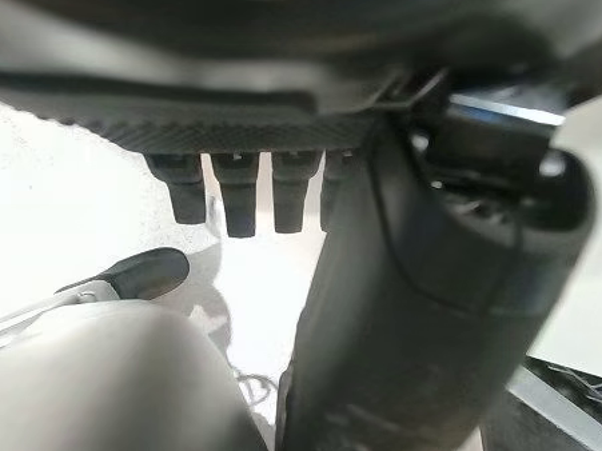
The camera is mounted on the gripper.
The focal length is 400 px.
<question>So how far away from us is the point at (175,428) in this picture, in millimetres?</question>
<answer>79</answer>
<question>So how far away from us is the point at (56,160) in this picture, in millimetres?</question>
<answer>584</answer>
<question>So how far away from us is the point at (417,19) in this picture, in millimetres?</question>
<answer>47</answer>
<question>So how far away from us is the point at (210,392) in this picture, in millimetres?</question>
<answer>90</answer>
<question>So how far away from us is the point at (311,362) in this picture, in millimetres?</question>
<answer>67</answer>
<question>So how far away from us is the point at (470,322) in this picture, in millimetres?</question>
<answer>46</answer>
